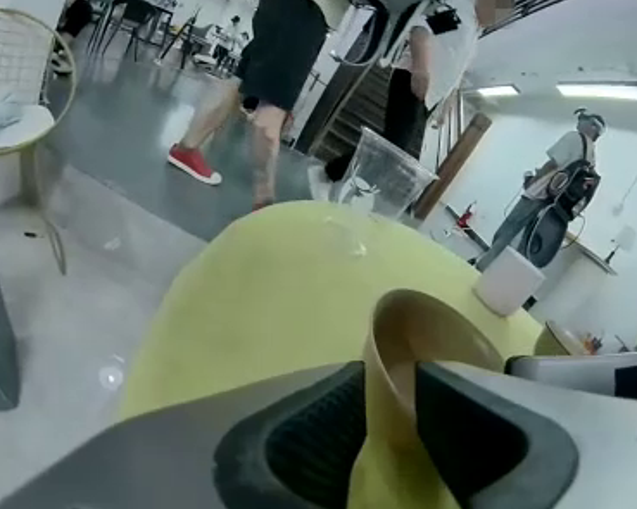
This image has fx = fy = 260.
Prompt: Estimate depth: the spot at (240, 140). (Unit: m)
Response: approx. 1.91 m

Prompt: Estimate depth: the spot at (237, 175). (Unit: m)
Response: approx. 1.44 m

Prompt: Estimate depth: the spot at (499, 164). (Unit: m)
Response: approx. 3.17 m

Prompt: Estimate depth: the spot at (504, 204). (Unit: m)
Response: approx. 2.81 m

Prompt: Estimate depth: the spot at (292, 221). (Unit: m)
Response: approx. 0.29 m

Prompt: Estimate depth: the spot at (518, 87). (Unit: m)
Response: approx. 2.82 m

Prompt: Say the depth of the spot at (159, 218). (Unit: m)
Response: approx. 0.84 m

